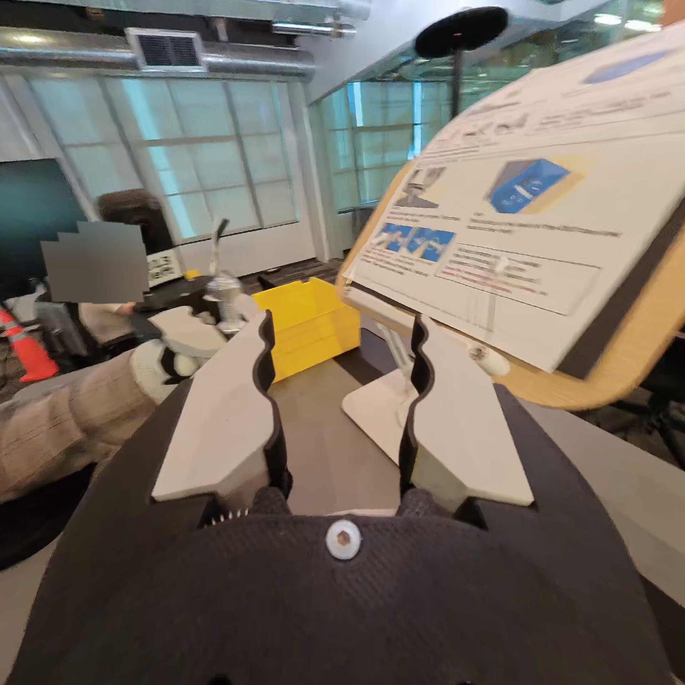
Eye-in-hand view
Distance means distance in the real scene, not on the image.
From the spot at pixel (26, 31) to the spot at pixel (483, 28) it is 4.202 m.
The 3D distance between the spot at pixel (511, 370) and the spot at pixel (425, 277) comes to 0.132 m.
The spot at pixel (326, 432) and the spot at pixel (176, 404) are 0.338 m apart.
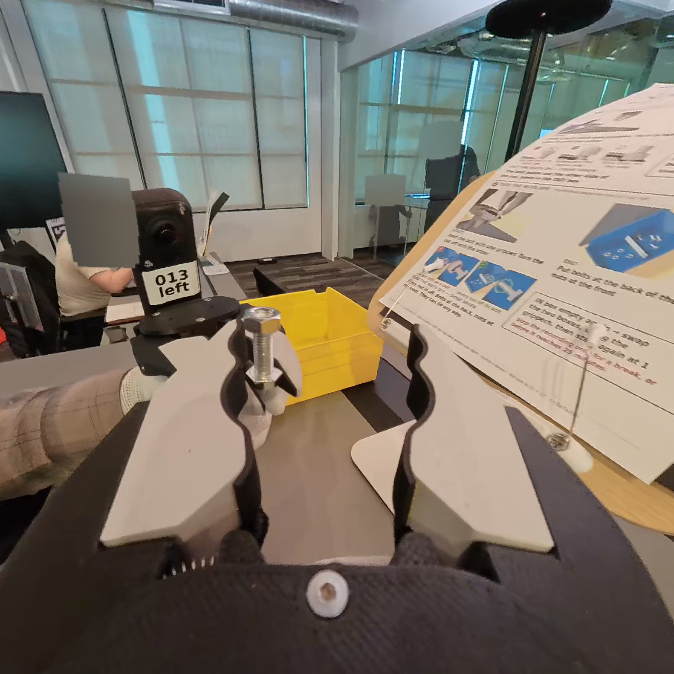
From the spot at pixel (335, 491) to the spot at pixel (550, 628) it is 0.363 m.
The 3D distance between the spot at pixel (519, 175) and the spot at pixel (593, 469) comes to 0.305 m.
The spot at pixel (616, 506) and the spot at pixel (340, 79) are 5.697 m apart.
